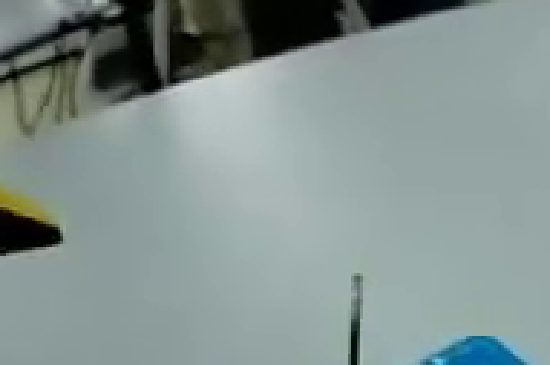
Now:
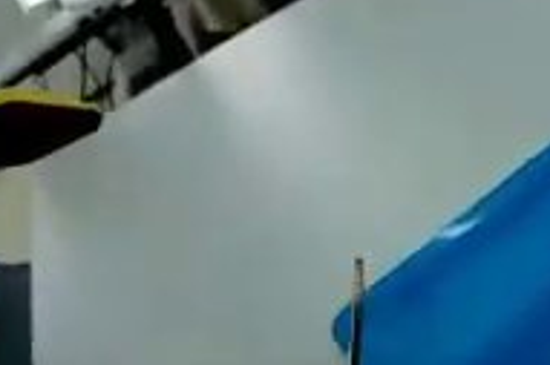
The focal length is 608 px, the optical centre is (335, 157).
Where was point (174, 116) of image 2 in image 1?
[131, 144]
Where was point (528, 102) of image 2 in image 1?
[446, 257]
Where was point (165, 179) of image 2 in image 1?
[105, 221]
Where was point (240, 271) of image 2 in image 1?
[154, 349]
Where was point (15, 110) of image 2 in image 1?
out of view
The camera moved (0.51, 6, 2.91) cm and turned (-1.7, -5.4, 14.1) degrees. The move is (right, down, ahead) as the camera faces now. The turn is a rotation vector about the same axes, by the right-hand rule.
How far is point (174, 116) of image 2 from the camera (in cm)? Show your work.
Same point in image 1: (131, 144)
Lens distortion: too large to triangulate
Depth ≈ 58.2 cm
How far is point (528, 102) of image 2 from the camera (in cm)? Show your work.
Same point in image 1: (446, 257)
Lens distortion: too large to triangulate
Depth ≈ 33.1 cm
